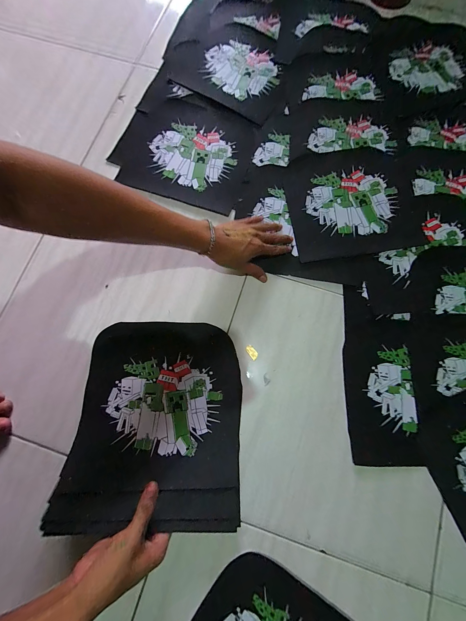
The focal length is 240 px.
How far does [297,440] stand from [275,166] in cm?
52.1

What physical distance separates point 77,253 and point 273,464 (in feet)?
1.68

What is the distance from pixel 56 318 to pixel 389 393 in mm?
597

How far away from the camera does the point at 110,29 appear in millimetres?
602

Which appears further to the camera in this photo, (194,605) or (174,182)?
(174,182)

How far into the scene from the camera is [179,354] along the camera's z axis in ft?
1.36

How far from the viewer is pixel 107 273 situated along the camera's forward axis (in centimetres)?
45.6

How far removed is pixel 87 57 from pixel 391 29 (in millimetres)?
728

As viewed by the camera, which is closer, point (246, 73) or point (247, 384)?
point (247, 384)

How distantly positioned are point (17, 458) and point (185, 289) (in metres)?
0.38

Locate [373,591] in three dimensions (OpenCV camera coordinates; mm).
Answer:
(201, 401, 348)

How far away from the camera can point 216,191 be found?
494mm

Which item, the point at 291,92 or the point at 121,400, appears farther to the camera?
the point at 291,92

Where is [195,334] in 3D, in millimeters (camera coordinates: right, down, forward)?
(-64, 40, 415)

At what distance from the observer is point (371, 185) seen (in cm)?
49.1

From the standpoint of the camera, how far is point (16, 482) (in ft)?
1.25

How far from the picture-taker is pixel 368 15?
0.59 meters

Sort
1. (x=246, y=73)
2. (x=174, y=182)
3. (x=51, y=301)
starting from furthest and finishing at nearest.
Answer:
(x=246, y=73) → (x=174, y=182) → (x=51, y=301)

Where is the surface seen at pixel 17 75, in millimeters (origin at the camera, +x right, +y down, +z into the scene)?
(-556, -606, 628)

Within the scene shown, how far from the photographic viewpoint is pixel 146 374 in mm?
407

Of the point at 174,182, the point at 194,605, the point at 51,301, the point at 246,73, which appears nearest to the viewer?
the point at 194,605

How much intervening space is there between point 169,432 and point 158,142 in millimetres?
571

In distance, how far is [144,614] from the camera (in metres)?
0.35
